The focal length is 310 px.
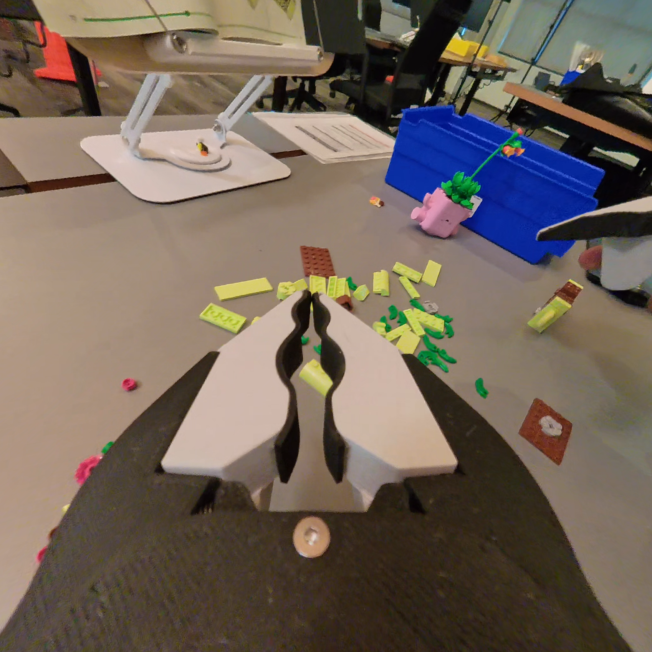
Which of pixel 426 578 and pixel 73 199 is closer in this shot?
pixel 426 578

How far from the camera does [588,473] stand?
0.240 meters

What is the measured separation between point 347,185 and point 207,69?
0.255 meters

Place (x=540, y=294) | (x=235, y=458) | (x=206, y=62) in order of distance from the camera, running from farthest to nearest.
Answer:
1. (x=540, y=294)
2. (x=206, y=62)
3. (x=235, y=458)

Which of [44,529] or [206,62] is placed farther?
[206,62]

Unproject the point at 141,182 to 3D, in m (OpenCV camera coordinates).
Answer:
(-0.206, -0.158, 0.336)

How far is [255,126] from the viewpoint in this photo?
0.548m

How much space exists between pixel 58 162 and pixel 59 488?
354 mm

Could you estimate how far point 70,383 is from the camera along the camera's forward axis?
183 millimetres

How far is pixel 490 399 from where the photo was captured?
0.867 ft

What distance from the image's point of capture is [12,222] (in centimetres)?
25.5

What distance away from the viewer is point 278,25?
30.9 centimetres

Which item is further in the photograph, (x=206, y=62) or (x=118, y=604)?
(x=206, y=62)

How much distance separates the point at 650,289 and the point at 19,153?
0.790 meters

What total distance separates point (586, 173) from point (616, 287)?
0.436m

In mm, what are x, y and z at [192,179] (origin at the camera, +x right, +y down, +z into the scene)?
(-163, -177, 369)

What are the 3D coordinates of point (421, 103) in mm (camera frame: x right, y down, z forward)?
(681, -1604, 2256)

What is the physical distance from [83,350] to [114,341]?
0.70 inches

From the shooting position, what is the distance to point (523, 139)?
0.546m

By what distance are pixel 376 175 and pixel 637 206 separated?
41.1 centimetres

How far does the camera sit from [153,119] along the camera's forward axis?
1.504 feet

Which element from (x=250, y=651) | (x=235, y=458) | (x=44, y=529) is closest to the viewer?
(x=250, y=651)

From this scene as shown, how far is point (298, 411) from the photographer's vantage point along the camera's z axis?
0.211 metres
